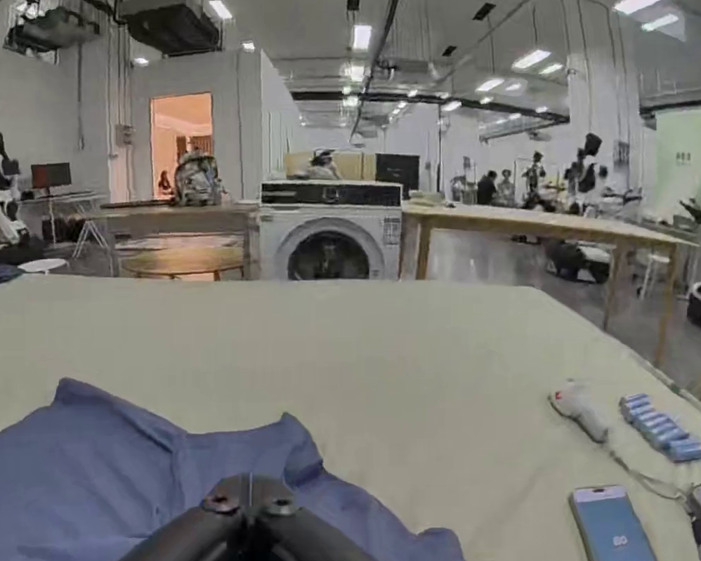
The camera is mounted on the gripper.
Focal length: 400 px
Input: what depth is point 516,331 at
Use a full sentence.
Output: Point 516,331 has a depth from the camera of 0.85 metres.
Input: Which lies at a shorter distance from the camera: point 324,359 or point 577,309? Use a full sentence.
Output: Of point 324,359 and point 577,309, nearest the camera position is point 324,359.
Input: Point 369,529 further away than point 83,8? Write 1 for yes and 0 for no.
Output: 0
